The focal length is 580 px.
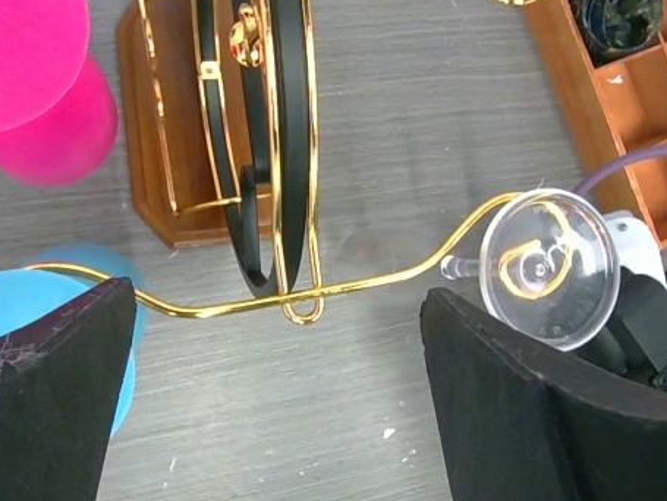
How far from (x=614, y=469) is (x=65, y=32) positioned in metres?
0.198

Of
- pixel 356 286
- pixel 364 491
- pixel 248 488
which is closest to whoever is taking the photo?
pixel 356 286

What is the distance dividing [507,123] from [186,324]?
1.144ft

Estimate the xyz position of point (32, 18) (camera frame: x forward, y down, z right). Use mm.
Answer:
(184, -79, -102)

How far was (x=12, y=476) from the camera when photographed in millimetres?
81

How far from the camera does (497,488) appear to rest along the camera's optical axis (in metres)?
0.101

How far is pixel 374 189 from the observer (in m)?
0.512

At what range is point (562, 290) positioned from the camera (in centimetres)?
26.0

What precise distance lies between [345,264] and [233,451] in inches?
7.13

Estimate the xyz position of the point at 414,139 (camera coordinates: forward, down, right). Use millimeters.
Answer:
(525, -100, 72)

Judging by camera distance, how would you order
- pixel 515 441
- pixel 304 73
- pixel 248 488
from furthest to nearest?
pixel 248 488, pixel 304 73, pixel 515 441

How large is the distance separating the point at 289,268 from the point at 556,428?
16.3cm

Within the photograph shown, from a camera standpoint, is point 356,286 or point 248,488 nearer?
point 356,286

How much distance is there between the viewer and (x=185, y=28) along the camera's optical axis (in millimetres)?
452

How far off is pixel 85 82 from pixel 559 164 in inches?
17.92

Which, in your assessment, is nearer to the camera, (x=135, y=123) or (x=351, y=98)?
(x=135, y=123)

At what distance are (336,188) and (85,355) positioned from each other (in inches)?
15.78

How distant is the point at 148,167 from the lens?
17.43 inches

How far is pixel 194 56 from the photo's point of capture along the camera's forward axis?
1.481 ft

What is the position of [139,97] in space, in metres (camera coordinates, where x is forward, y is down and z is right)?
(0.442, -0.122, -0.154)

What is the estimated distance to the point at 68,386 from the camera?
0.334ft

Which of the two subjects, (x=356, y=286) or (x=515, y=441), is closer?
(x=515, y=441)

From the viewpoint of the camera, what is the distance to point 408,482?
0.517 m
